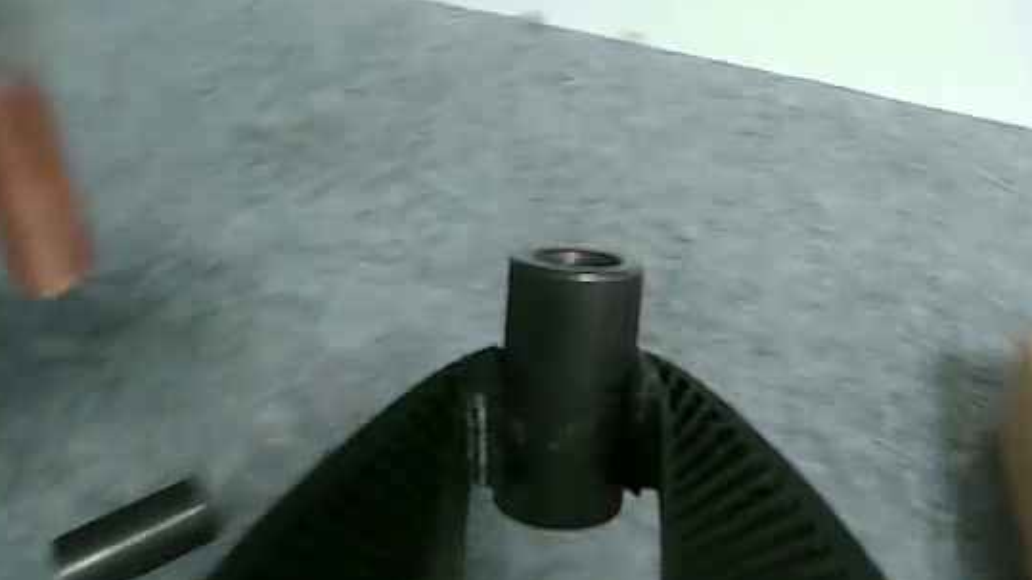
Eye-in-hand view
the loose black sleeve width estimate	0.7 inches.
